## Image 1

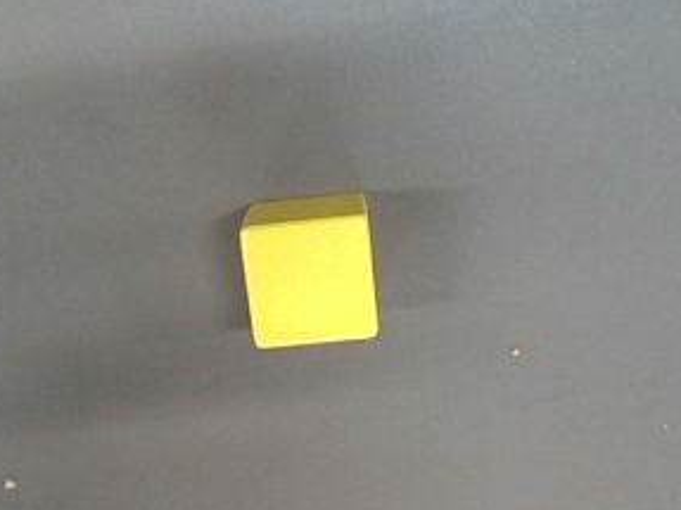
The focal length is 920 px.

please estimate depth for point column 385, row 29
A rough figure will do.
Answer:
381 millimeters
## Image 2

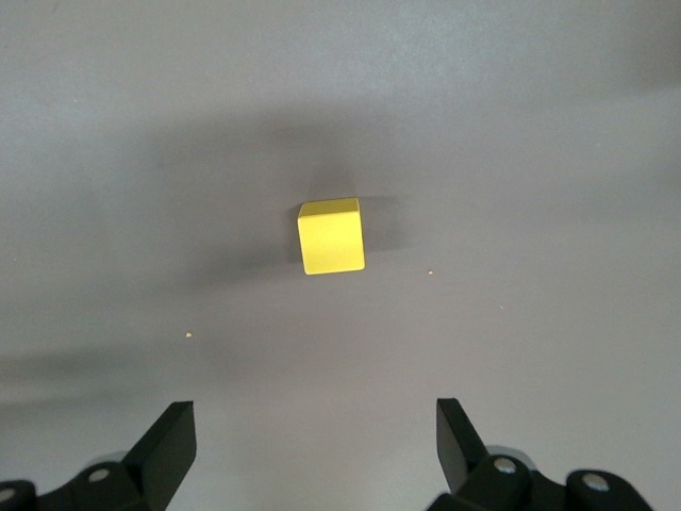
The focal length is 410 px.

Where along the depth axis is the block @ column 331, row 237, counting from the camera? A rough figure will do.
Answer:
327 millimeters
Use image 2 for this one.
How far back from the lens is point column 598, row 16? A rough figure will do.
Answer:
312 millimeters
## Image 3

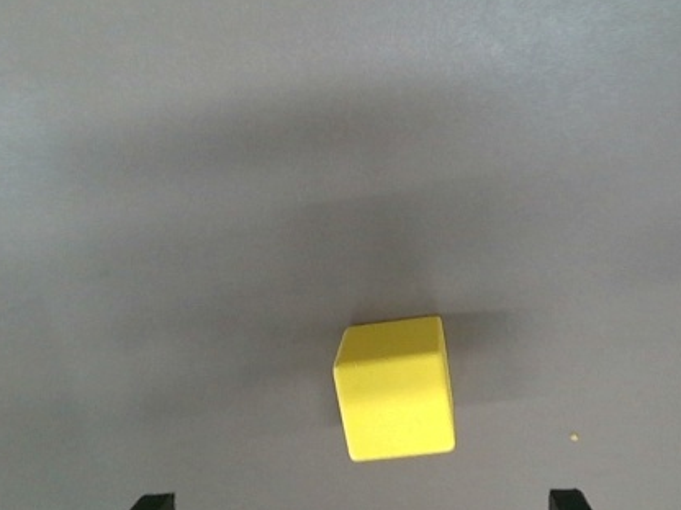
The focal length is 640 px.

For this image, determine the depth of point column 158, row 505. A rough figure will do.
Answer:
144 millimeters
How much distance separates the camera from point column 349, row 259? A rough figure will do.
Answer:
317 millimeters
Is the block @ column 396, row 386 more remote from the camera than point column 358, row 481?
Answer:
nope
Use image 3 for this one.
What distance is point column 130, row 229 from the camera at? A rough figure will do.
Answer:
328 millimeters
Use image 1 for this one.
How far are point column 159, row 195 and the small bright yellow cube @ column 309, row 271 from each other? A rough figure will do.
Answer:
84 millimeters
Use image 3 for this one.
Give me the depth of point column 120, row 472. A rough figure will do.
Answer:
368 millimeters
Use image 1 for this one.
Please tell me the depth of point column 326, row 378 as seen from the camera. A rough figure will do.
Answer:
419 millimeters
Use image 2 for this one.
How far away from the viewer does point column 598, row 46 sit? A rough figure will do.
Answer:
319 millimeters
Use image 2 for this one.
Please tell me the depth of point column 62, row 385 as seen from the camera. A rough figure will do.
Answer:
440 millimeters
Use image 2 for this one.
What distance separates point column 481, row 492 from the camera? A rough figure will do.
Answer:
94 millimeters
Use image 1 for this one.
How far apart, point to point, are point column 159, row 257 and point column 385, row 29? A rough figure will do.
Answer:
134 millimeters
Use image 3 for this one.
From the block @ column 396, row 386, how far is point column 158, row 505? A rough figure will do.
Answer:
150 millimeters
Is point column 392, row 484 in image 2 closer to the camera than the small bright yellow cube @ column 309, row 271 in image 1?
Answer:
nope
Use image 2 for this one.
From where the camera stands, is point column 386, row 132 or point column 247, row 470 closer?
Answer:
point column 386, row 132
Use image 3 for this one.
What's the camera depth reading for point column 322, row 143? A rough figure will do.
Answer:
303 millimeters
